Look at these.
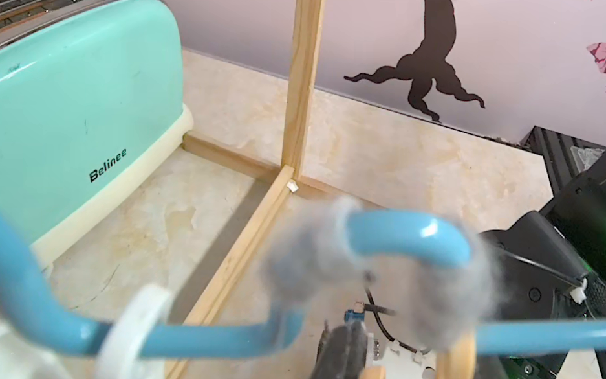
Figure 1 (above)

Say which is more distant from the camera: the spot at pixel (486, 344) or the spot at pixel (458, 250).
spot at pixel (486, 344)
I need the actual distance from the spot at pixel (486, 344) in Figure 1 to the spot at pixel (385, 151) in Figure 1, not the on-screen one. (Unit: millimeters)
529
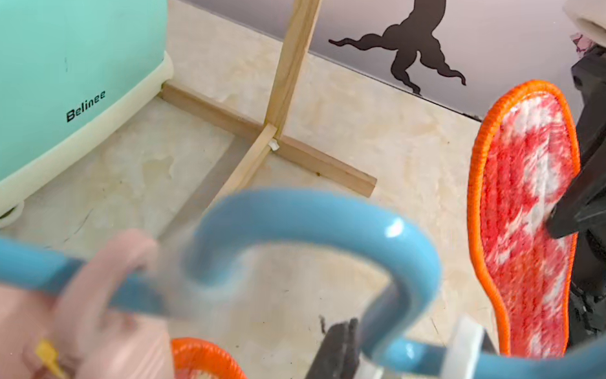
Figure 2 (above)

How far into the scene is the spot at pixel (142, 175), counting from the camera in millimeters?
496
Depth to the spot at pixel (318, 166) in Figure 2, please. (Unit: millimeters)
541
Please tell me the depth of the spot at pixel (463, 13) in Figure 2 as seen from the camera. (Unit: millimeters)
648
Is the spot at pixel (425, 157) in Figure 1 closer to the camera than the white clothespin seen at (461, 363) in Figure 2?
No.
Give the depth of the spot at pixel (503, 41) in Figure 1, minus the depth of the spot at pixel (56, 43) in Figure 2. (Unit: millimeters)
250
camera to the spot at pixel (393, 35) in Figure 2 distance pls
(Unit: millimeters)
713
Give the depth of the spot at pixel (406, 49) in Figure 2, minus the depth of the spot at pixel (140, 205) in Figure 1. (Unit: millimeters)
198
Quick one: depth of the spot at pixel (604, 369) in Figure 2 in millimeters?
75
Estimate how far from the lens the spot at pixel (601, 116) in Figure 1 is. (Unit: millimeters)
678
